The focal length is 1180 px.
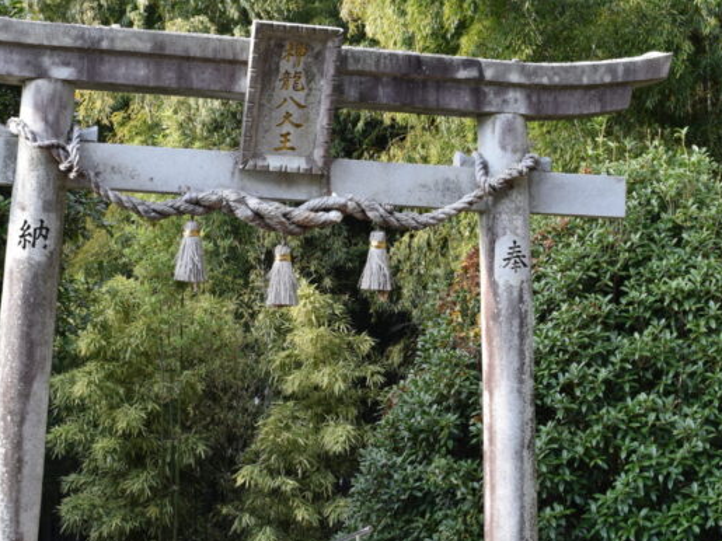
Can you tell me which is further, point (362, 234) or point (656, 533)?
point (362, 234)

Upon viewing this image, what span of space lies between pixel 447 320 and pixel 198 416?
9.90ft

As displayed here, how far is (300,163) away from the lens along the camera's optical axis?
16.9 feet

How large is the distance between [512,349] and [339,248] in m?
4.48

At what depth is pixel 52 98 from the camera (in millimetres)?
4788

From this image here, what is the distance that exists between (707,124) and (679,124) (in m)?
0.22

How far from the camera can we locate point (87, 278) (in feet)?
34.0

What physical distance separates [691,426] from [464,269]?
6.84 feet

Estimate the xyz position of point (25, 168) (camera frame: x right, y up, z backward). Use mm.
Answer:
(-1362, 413, -4733)

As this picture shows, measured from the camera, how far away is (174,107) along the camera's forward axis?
10031 mm

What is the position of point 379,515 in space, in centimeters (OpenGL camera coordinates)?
(10, -143, -690)

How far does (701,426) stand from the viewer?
19.7 feet

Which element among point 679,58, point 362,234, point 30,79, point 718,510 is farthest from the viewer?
point 362,234

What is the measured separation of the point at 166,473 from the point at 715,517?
4.69 metres

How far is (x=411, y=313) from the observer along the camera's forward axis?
906cm

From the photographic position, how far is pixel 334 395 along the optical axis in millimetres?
8951

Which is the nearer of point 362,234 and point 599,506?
point 599,506

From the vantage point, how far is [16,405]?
4590mm

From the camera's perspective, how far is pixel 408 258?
8.97 meters

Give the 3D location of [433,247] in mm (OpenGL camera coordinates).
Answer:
(541, 173, -8812)

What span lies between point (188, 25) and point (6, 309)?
5713 millimetres

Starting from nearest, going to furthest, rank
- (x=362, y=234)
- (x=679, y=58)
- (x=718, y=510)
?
(x=718, y=510) → (x=679, y=58) → (x=362, y=234)
